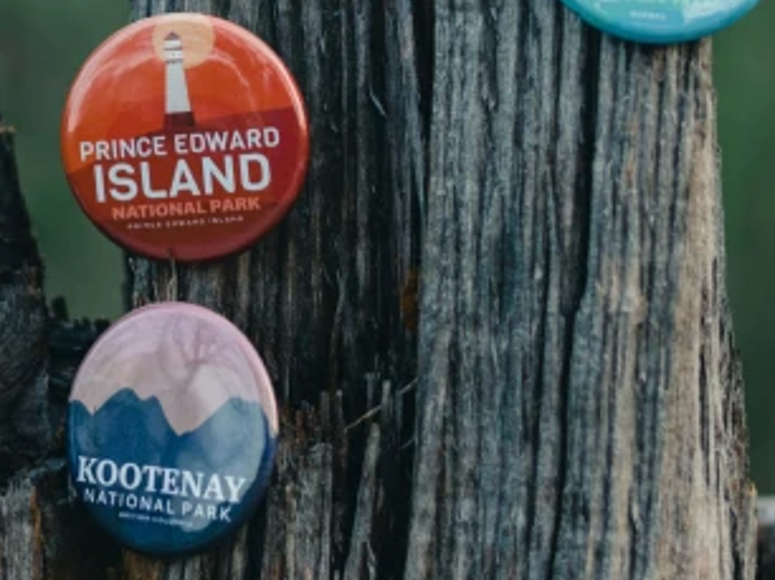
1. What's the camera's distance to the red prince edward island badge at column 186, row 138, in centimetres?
43.3 centimeters
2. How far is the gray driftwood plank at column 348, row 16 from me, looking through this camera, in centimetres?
43.7 centimeters
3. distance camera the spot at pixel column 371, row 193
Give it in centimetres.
43.4 centimeters
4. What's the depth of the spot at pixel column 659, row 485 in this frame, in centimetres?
40.4 centimeters
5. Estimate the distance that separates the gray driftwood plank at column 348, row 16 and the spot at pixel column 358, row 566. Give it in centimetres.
8.2 centimeters
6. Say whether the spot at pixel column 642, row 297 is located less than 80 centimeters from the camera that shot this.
yep
